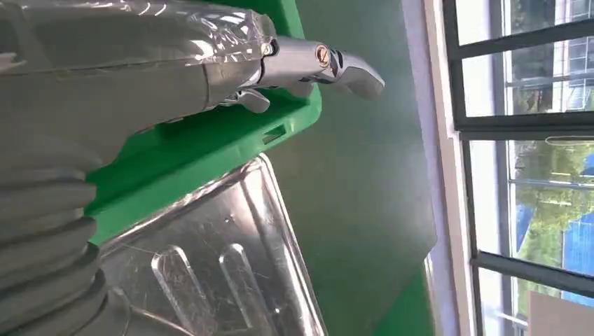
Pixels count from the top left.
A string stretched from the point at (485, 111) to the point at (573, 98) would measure 0.52 m.
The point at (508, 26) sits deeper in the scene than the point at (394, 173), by 1.52 m.
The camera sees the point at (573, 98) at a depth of 1.96 m.
